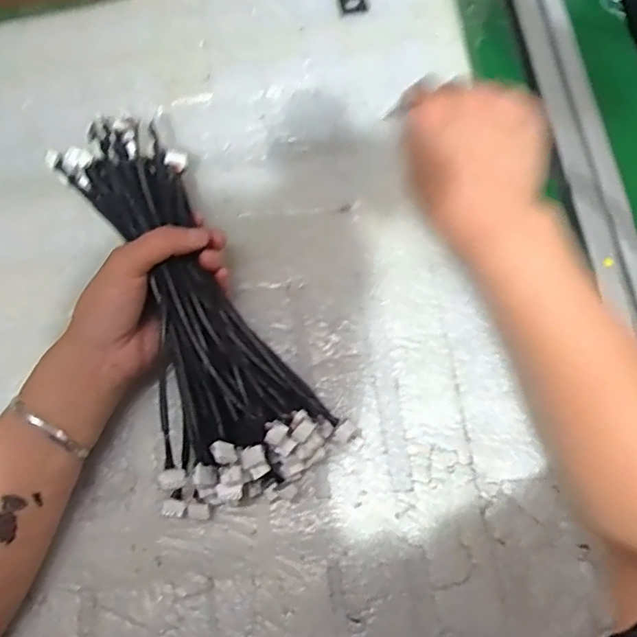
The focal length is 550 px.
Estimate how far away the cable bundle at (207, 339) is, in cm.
36.2
